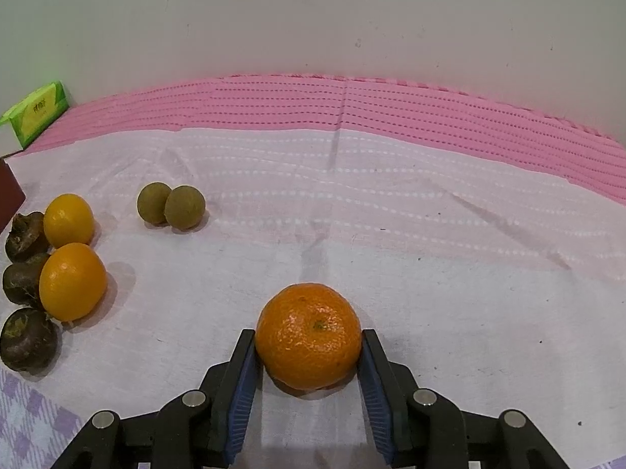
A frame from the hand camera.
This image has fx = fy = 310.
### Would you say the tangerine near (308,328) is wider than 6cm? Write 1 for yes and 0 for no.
0

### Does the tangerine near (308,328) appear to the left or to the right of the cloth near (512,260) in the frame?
left

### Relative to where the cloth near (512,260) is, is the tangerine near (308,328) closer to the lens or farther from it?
closer

